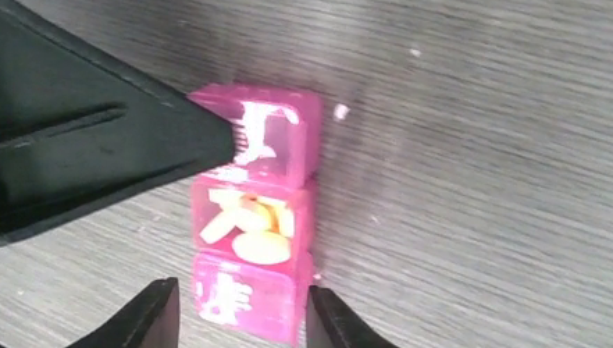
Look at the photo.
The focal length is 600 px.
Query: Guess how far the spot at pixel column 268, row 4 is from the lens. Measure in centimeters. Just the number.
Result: 18.9
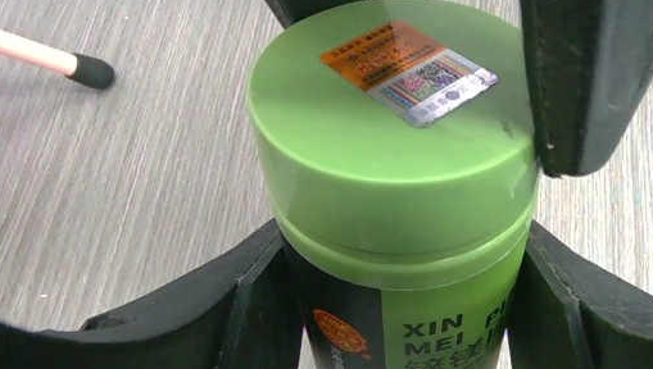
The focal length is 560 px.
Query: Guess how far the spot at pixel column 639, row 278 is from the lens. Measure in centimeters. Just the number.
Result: 29.2
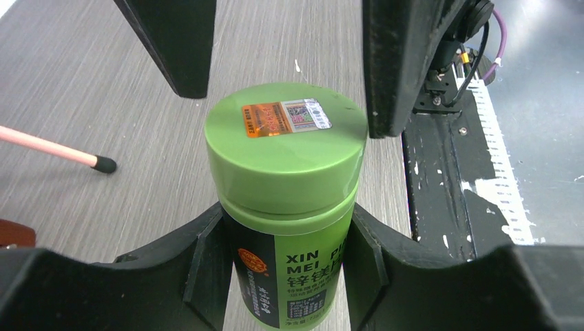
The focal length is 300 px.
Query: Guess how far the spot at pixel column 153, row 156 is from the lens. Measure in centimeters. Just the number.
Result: 39.3
